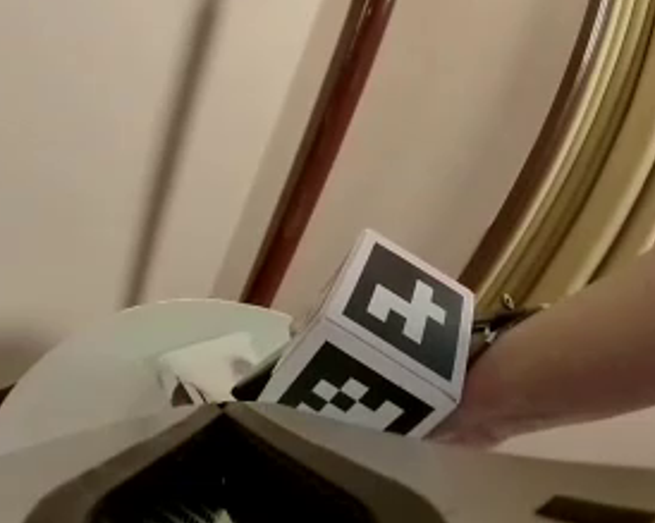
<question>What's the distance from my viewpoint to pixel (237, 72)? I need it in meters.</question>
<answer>0.683 m</answer>
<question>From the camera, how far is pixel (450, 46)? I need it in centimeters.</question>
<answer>71.6 cm</answer>
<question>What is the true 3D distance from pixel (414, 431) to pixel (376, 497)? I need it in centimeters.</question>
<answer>11.1 cm</answer>
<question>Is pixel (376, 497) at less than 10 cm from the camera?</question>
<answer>yes</answer>
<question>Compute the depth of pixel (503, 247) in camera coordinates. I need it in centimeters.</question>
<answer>78.4 cm</answer>
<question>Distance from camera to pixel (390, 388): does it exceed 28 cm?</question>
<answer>no</answer>
